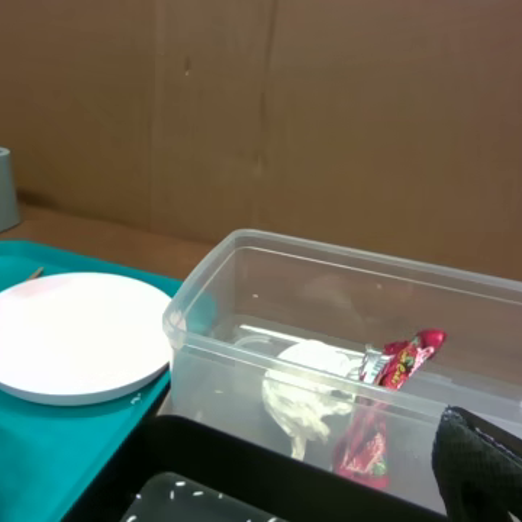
the teal plastic tray at (55, 442) height off gripper centerline, wrist view (centimeters): down: 17
the teal plastic tray at (55, 442) left or right of hand: left
fingertips to the teal plastic tray at (55, 442) along approach axis (centimeters): 16
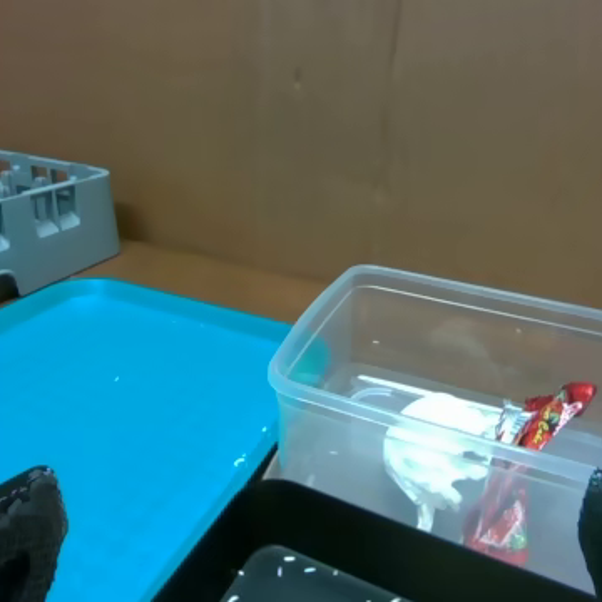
the teal plastic tray at (99, 383) left or right of hand: left
fingertips to the teal plastic tray at (99, 383) along approach axis (centimeters): 29
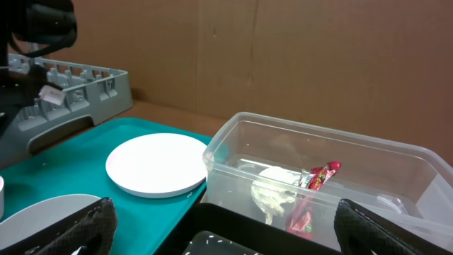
the teal plastic tray at (65, 171) left or right of hand: left
fingertips to the teal plastic tray at (65, 171) along approach axis (centimeters): 25
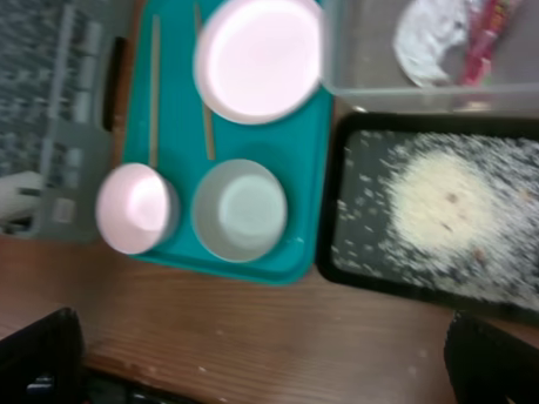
the teal plastic tray at (284, 145) left or right of hand: right
fingertips to the teal plastic tray at (284, 145) along approach axis (centimeters): 39
